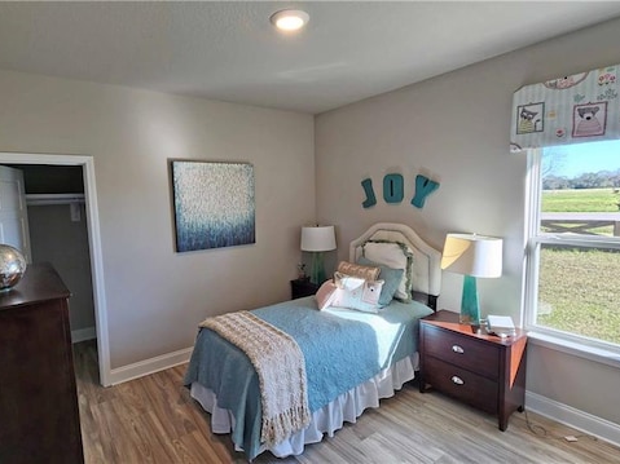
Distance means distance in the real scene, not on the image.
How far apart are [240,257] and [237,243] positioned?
0.53 feet

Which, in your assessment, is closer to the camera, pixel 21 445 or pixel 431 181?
pixel 21 445

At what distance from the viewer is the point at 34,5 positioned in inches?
61.3

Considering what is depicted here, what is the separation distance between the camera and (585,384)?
7.84 feet

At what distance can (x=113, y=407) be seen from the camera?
2527 mm

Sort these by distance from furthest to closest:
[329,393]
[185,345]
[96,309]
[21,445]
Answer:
[185,345], [96,309], [329,393], [21,445]

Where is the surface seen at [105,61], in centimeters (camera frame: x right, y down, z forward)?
(-135, -112, 223)

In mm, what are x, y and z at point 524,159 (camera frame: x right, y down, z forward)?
(1417, -484, 2545)

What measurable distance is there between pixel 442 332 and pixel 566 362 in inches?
28.7

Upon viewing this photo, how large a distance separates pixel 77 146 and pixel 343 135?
2449 millimetres

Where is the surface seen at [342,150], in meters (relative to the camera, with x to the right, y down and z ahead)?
(0.32, -0.85, 3.80)

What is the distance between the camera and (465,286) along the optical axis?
105 inches

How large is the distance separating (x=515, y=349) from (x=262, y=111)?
9.62 ft

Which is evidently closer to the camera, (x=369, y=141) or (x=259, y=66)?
(x=259, y=66)

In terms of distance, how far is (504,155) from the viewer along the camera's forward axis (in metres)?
2.64

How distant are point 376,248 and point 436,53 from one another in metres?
1.60

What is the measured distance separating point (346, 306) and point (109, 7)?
242 centimetres

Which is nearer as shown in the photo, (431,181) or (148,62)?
(148,62)

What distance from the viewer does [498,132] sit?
265cm

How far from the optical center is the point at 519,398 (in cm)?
255

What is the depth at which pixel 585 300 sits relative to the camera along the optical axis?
8.04 feet

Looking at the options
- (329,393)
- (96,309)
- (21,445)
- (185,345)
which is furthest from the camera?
(185,345)

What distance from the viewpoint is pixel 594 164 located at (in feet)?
7.69
